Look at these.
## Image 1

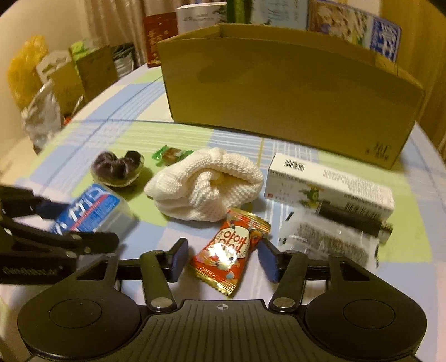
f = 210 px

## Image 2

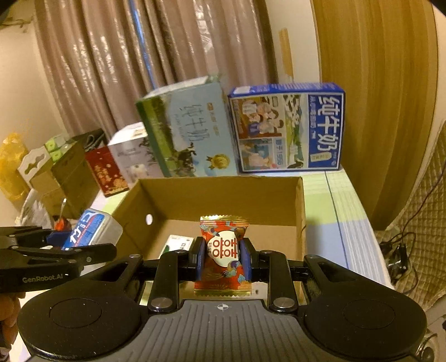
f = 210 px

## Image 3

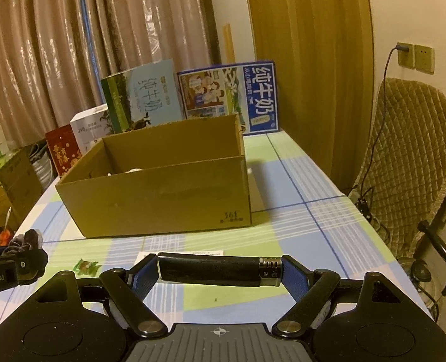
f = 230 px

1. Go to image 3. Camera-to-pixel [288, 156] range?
~22.7 inches
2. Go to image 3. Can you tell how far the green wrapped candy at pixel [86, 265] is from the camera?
~12.9 inches
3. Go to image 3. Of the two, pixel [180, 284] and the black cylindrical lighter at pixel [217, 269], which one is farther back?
Pixel [180, 284]
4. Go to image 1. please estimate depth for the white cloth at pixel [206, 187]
~6.0 inches
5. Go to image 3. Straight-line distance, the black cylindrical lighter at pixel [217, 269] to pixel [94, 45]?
~63.8 inches
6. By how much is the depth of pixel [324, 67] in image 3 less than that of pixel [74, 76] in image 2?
17.9 inches
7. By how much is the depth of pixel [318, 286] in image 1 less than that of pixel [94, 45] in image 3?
40.9 inches
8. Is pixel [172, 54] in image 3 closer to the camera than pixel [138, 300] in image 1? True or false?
False
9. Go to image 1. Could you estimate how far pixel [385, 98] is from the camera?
~6.2 inches
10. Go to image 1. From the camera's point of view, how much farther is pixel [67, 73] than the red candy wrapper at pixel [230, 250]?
~22.8 inches
